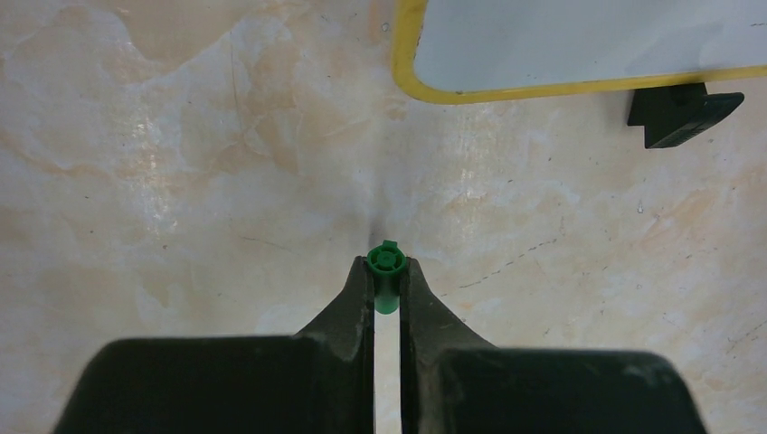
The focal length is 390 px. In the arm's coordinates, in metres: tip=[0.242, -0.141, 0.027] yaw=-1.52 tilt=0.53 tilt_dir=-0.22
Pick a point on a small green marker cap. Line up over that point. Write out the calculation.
Small green marker cap: pixel (386, 262)
Spot straight below the gripper: (383, 247)
Offset right in the image ≈ -0.004 m
Offset up in the image ≈ 0.014 m (measured parallel to the ground, though from here the point appears below the landing spot)
Image right, in the arm's axes = (cos(yaw), sin(yaw)) = (cos(-1.52), sin(-1.52)) = (0.051, -0.999)
Image up, in the arm's axes = (-sin(yaw), cos(yaw)) = (0.999, 0.051)
Move = offset right · image right + offset up · image up = -0.004 · (0.051, -0.999) + 0.014 · (0.999, 0.051) = (0.014, 0.005) m
New position = tip + move = (0.242, -0.141) + (0.014, 0.005) = (0.256, -0.136) m
Length of the move = √(0.014² + 0.005²) = 0.015 m
Lined up already (within 0.02 m)? 0.015 < 0.02, so yes
